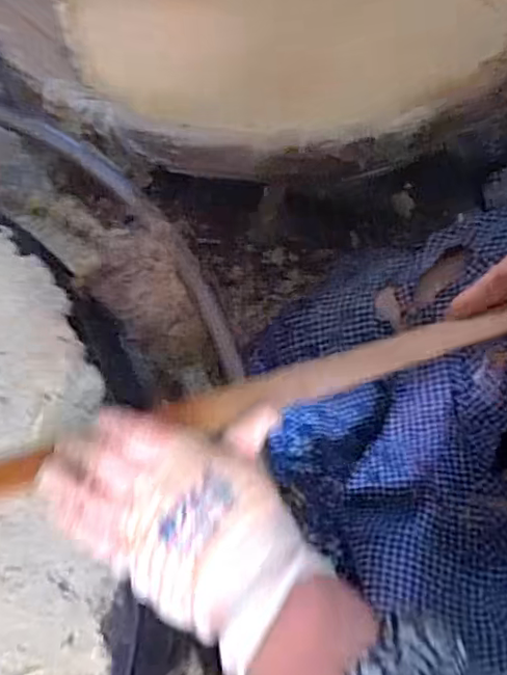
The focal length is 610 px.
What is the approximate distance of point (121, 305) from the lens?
993 mm

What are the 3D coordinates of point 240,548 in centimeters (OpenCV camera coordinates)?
(-0.5, 10.6, 34.2)

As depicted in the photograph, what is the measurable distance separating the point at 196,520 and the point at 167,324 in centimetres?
67.9

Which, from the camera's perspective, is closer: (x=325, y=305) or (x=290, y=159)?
(x=290, y=159)

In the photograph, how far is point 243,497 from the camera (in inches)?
13.89

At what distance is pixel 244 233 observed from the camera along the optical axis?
0.975 meters

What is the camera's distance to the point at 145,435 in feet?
1.230

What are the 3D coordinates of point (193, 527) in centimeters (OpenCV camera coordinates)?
(-3.0, 9.6, 34.6)

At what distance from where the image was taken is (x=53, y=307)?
0.441m

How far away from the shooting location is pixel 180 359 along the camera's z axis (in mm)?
975

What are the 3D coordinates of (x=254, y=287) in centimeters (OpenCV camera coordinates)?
(0.2, -8.6, 99.0)

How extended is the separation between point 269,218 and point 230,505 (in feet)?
2.245

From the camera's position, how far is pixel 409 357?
1.270 ft

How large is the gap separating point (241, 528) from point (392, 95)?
0.634 meters

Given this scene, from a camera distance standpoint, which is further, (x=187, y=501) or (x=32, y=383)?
(x=32, y=383)

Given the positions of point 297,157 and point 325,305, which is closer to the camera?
point 297,157

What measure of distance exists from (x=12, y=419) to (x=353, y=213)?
0.687 m

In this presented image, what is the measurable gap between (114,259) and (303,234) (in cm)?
31.4

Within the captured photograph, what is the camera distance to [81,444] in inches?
15.31

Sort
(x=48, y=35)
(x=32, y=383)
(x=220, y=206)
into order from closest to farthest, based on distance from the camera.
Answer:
1. (x=32, y=383)
2. (x=48, y=35)
3. (x=220, y=206)

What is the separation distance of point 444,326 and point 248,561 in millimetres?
183

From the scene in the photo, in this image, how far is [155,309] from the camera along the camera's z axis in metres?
1.003

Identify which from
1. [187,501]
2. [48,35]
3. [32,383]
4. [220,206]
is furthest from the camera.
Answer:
[220,206]
